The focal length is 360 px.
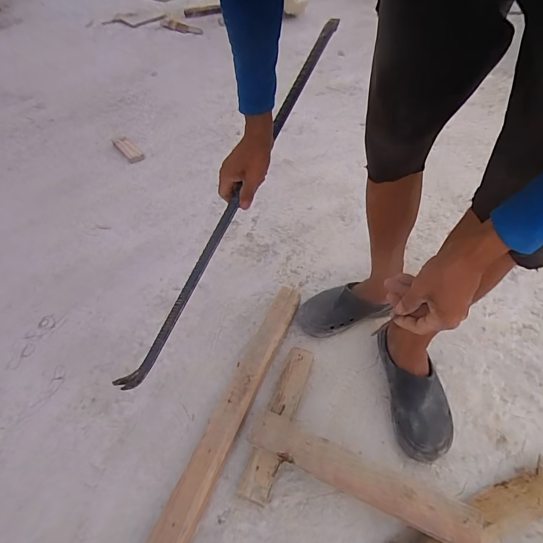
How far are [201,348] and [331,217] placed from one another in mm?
559

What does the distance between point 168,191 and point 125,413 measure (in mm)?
753

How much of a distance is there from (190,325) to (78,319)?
28.8cm

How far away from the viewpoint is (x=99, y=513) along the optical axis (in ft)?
2.070

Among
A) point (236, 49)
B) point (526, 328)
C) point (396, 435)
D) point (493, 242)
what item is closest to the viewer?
point (493, 242)

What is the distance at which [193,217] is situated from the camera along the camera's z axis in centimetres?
115.5

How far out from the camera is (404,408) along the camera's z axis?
2.273 ft

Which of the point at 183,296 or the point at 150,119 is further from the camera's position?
the point at 150,119

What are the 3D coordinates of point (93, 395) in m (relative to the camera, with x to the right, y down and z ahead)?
(-0.379, 0.263, 0.773)

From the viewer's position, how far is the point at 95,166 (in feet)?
4.374

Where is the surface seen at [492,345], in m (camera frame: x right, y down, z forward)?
(0.500, 0.167, 0.822)

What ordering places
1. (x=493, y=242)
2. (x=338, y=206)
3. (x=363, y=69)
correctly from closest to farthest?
(x=493, y=242)
(x=338, y=206)
(x=363, y=69)

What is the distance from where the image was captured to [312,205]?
3.787 feet

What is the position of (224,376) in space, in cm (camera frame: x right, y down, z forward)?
(-10.3, 23.0, 79.8)

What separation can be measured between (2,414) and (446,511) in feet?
2.794

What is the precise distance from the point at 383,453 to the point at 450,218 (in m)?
0.729

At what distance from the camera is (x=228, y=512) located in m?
0.629

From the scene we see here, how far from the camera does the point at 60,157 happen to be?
1.373 metres

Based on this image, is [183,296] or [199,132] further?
[199,132]

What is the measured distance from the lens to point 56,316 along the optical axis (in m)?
0.909

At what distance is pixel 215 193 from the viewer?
1.226 meters

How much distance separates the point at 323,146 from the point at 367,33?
95.9 cm

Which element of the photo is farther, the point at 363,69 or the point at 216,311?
the point at 363,69
